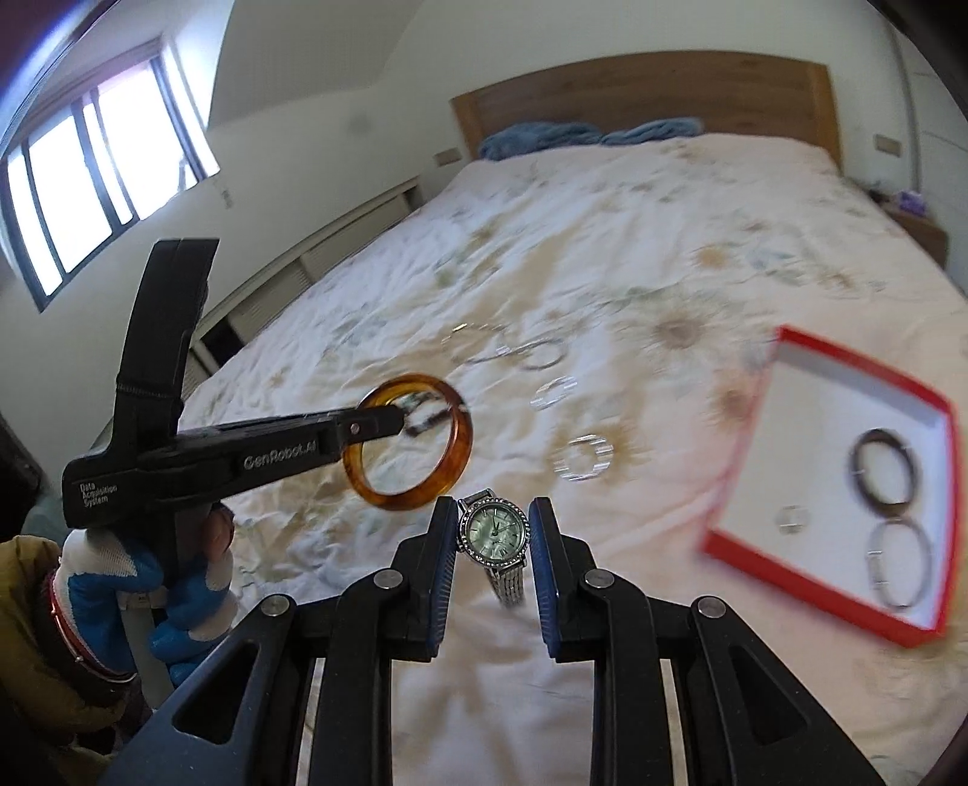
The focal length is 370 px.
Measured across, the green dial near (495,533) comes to 2 cm.
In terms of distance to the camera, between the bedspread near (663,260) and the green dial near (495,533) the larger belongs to the bedspread.
